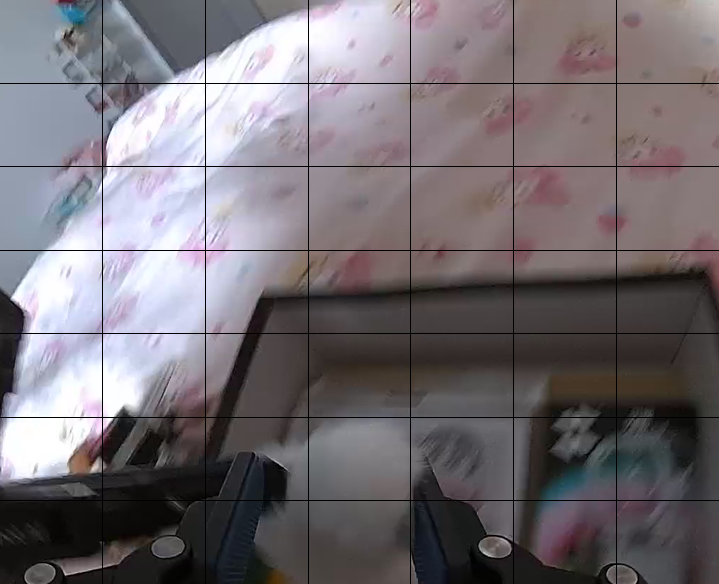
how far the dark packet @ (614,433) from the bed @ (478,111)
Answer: 0.426 m
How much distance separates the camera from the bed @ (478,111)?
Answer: 0.506 m
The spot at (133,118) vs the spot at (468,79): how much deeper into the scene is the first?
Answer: 0.443 m
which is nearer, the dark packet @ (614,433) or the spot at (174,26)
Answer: The dark packet @ (614,433)
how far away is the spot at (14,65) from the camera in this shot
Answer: 1.548 m
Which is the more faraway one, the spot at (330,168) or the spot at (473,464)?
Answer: The spot at (330,168)
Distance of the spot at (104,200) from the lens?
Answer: 0.711 m
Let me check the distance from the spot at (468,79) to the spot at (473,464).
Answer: 0.515 m
